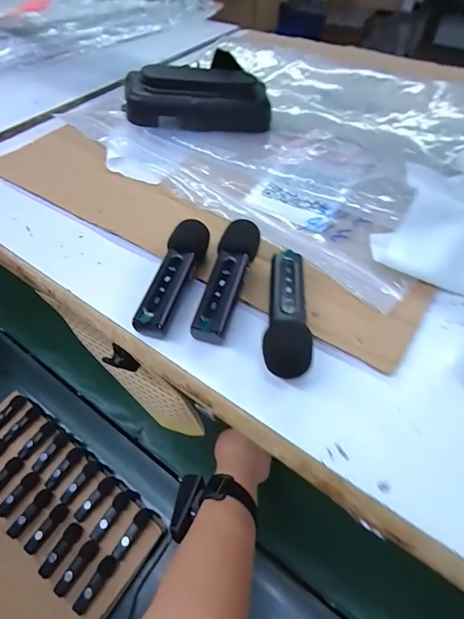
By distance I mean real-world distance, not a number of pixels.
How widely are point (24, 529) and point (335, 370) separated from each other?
542mm

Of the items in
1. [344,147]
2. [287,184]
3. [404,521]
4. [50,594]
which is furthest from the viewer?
[50,594]

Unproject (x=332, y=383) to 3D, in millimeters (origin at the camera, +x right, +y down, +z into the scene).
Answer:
(41, 30, 148)

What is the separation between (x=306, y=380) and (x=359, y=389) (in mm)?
21

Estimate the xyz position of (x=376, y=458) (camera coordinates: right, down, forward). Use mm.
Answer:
(52, 54, 130)

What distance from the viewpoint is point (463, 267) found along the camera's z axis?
0.574ft

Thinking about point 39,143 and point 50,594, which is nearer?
point 39,143

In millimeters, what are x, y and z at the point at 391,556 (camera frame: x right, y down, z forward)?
(209, 324, 470)

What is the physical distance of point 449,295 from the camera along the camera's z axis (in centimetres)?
17.5

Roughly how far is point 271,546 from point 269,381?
47.4 cm

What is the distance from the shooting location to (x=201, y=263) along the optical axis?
18.3 cm

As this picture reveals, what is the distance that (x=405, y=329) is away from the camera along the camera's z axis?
0.162m

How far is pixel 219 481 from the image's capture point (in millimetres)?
401

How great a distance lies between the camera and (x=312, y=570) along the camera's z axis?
48.3cm

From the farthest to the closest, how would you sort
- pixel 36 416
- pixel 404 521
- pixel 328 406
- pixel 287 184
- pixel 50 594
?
pixel 36 416
pixel 50 594
pixel 287 184
pixel 328 406
pixel 404 521

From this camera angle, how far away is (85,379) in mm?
653

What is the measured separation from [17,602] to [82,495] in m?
0.132

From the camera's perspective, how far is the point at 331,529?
0.504 metres

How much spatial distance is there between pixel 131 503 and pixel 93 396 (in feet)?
0.705

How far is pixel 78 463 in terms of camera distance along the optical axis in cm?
52.4

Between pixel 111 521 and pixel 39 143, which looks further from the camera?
pixel 111 521

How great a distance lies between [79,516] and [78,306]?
1.449 feet

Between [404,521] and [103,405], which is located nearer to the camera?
[404,521]
